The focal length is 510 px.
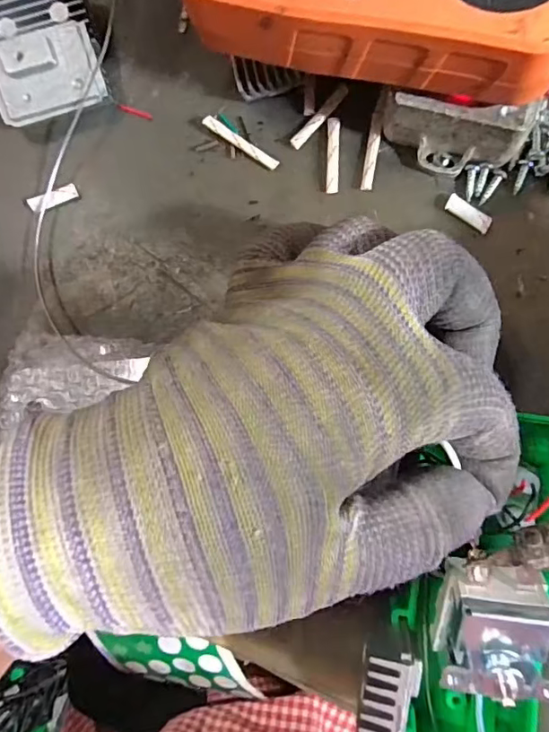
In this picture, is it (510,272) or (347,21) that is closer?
(347,21)

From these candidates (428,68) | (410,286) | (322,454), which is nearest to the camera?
(322,454)

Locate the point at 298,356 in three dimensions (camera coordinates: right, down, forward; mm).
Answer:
(6, -2, 119)

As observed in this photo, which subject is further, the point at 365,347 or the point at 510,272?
the point at 510,272

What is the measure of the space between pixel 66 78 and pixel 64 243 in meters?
0.068

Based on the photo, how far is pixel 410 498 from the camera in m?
0.137

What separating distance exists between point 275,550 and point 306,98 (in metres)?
0.183

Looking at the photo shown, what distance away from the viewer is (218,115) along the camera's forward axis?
0.716 feet

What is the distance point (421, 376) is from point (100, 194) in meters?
0.168

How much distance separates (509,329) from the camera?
20.0cm

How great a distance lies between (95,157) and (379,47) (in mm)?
131

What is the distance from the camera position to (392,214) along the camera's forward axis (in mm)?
209

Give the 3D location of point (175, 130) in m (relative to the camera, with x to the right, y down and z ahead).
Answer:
(-0.043, -0.104, 0.220)

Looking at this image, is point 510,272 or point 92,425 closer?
point 92,425

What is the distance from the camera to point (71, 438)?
0.127 meters

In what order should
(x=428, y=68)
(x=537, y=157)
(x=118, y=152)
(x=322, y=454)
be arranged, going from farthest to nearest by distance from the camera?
(x=118, y=152)
(x=537, y=157)
(x=428, y=68)
(x=322, y=454)

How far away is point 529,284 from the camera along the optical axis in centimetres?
20.2

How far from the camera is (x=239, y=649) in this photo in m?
0.212

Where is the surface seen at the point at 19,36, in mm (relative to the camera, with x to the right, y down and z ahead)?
(-105, -136, 206)

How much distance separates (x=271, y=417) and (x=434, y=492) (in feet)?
0.184

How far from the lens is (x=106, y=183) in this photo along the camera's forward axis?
8.75 inches

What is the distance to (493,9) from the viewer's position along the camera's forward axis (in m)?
0.139

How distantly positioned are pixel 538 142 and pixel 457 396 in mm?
132
